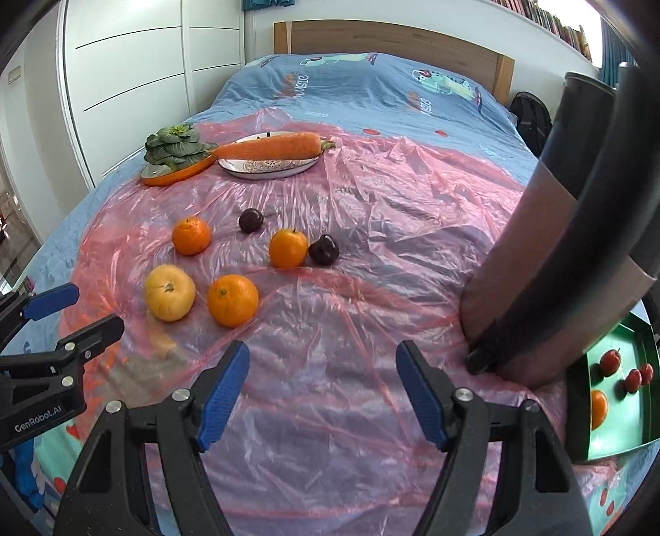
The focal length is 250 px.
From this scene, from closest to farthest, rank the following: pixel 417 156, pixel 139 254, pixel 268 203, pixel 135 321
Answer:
1. pixel 135 321
2. pixel 139 254
3. pixel 268 203
4. pixel 417 156

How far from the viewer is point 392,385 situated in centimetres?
16.6

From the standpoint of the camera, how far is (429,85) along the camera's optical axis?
2.704 feet

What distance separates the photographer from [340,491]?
0.118m

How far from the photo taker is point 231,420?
14.8 cm

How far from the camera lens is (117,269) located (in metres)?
0.225

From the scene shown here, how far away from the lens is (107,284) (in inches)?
8.36

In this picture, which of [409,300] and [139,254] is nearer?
[409,300]

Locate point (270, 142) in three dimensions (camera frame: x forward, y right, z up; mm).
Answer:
(371, -86, 221)

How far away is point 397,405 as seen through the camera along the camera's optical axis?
0.511 ft

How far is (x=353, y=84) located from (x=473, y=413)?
1.114m

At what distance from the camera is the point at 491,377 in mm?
162

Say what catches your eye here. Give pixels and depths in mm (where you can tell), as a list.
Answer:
- strap (574, 268)
- green tray (644, 351)
- yellow fruit (169, 292): 194 mm

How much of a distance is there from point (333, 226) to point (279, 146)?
207mm

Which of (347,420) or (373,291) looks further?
(373,291)

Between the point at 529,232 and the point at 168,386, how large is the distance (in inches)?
11.36

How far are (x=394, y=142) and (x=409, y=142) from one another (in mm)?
30

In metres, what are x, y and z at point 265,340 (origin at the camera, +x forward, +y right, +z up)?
(0.195, -0.046, -0.051)
